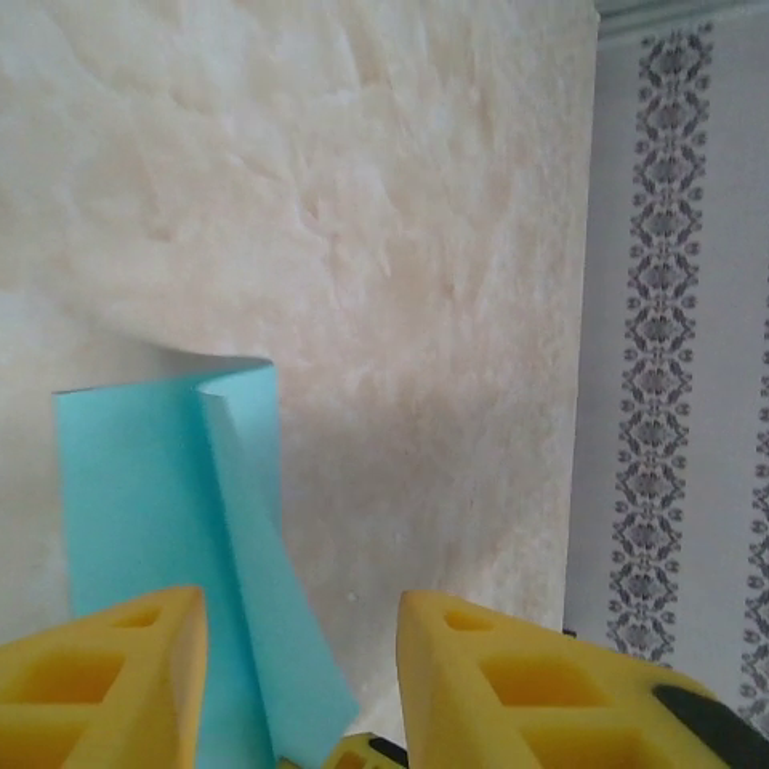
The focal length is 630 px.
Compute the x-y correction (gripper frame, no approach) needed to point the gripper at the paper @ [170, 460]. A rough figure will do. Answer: left: 4 centimetres, then down: 4 centimetres
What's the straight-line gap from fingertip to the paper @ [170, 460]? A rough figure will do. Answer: 12 centimetres
